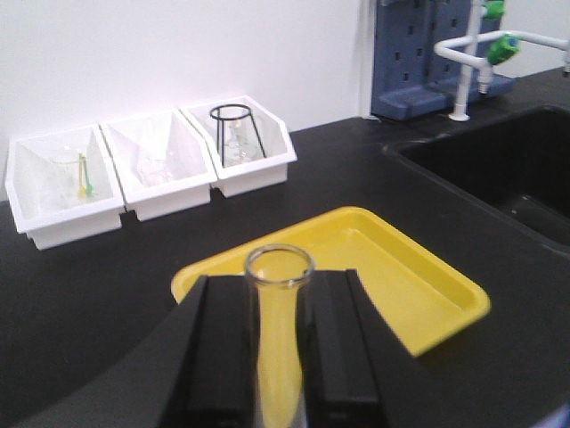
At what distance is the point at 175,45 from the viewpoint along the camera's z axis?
86.6 cm

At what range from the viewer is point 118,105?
86.9 cm

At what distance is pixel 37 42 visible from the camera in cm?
76.1

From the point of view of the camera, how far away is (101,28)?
31.29 inches

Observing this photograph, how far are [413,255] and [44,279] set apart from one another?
53.7 cm

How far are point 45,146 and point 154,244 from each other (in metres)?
0.319

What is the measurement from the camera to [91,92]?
83.6cm

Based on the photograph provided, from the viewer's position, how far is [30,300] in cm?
61.2

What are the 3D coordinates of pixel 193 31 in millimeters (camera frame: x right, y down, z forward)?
(-163, -322, 871)

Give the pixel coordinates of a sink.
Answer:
(508, 170)

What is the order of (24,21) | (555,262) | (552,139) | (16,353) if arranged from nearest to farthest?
(16,353)
(555,262)
(24,21)
(552,139)

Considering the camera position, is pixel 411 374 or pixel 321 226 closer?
pixel 411 374

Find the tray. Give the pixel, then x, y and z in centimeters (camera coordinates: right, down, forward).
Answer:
(411, 275), at (18.9, 11.4, 61.7)

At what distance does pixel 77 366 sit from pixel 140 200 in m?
0.281

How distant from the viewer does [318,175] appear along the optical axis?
34.66 inches

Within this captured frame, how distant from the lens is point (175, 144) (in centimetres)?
91.4

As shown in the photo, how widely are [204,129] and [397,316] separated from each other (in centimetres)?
47.5

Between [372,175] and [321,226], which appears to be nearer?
[321,226]

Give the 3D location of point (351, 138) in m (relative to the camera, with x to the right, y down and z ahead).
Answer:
(0.175, -0.131, 1.023)
